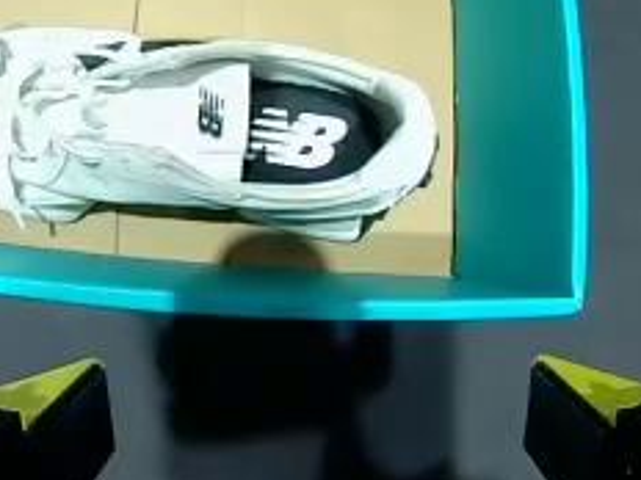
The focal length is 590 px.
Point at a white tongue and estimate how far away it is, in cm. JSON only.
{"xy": [192, 111], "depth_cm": 25.4}
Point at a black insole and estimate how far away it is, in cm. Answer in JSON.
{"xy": [316, 133], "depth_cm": 30.6}
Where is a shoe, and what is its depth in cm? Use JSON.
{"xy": [51, 125], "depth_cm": 24.5}
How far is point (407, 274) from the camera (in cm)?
35.5
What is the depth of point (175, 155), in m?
0.25
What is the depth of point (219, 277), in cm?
26.9
